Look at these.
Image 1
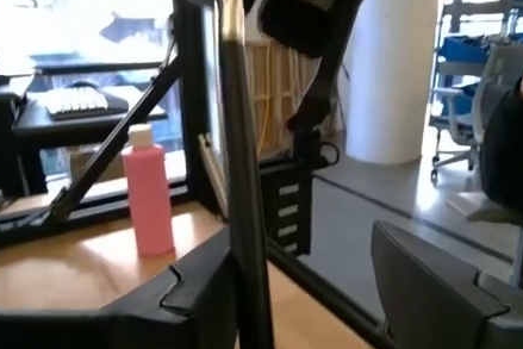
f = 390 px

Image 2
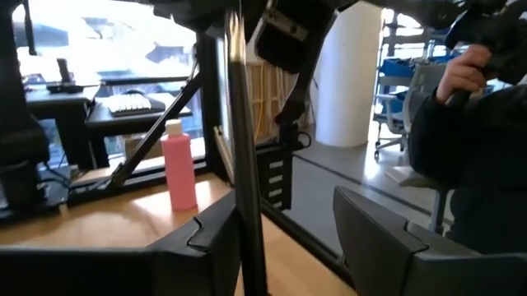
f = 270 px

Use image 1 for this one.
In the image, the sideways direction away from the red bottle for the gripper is right.
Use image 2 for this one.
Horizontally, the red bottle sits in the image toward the left.
